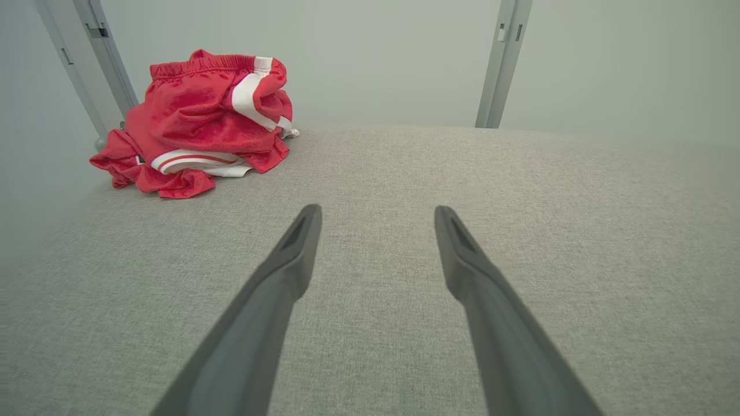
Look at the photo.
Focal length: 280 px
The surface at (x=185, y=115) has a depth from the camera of 275 mm.
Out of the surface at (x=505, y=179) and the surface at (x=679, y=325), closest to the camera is the surface at (x=679, y=325).
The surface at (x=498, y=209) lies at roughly 273 mm from the camera.
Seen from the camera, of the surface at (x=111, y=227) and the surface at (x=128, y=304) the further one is the surface at (x=111, y=227).
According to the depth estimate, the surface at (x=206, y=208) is 279 mm from the camera.
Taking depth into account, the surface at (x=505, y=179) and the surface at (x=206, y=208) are 316 mm apart.
